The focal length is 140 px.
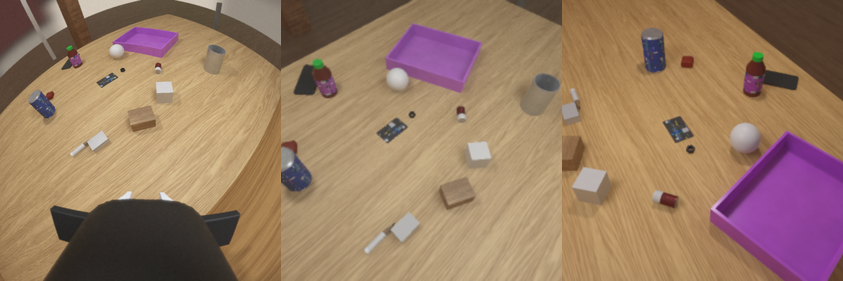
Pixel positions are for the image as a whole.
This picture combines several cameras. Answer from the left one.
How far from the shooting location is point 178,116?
1.478ft

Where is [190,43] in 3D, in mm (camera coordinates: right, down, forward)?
(284, -552, 645)

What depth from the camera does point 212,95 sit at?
472 millimetres

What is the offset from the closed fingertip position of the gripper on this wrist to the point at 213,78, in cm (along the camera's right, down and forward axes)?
(30.2, -31.0, 39.8)

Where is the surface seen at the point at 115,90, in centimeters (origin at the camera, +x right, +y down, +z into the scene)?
(-9.8, -19.5, 53.1)

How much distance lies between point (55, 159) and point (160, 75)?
0.511 metres

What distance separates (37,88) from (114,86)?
50.3 centimetres

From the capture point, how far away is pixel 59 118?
0.510m

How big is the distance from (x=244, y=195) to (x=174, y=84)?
17.51 inches

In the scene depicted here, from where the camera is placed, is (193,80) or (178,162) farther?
(193,80)

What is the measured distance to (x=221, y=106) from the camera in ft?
1.475

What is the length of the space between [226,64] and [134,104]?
1.694ft

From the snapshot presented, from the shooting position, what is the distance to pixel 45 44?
5.591ft

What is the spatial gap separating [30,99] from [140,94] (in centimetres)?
42.7

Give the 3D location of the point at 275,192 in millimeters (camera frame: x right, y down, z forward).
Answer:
(187, 73, 126)

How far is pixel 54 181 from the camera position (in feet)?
1.326

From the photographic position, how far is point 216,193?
0.337 m

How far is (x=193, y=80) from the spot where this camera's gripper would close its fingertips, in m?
0.531

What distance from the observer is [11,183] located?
0.416m

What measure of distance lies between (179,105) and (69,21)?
2.095 metres

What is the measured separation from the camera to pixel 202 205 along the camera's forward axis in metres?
0.331
